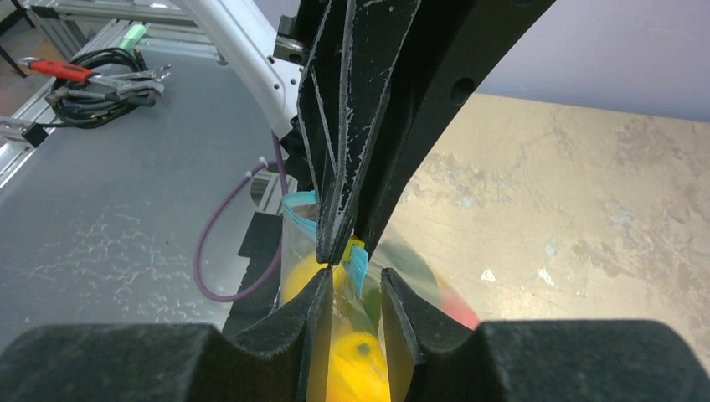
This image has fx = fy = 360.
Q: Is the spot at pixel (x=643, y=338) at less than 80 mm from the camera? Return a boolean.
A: true
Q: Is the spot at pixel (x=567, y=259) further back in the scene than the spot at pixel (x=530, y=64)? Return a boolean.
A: false
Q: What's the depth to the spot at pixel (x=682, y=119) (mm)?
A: 611 mm
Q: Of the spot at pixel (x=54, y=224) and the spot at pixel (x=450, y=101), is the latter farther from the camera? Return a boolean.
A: false
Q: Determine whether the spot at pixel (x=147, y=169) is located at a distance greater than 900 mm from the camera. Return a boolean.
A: false
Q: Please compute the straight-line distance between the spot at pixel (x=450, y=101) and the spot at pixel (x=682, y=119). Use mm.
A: 720 mm
